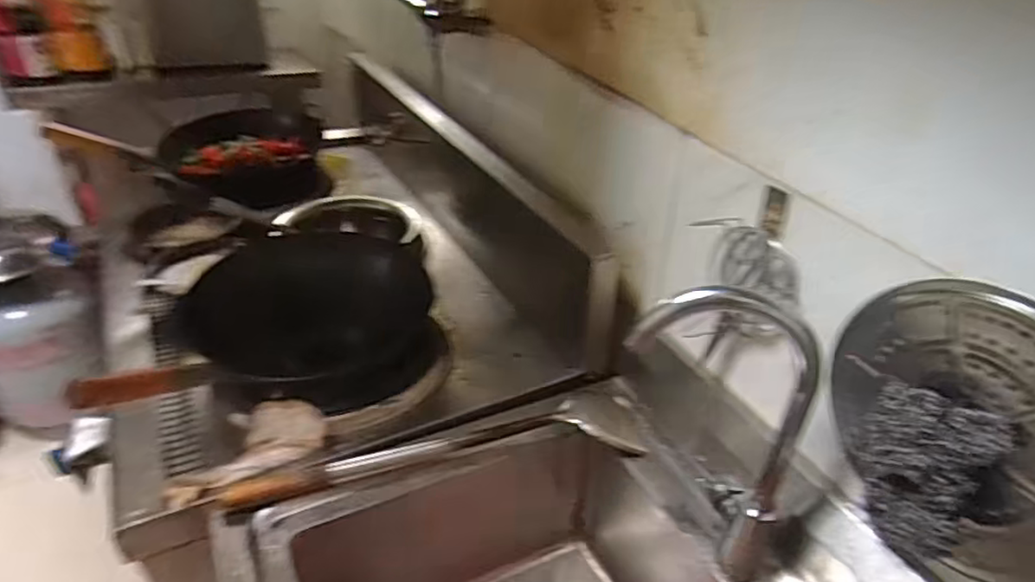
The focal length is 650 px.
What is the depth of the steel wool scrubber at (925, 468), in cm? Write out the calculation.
Endpoints: (978, 408), (894, 550)
Real size ≈ 14.3 cm
Size in the image = √((978 - 894)² + (550 - 408)²) = 165 px
Depth = focal length × real size / size in the image = 650 × 14.3 / 165 = 56.3 cm
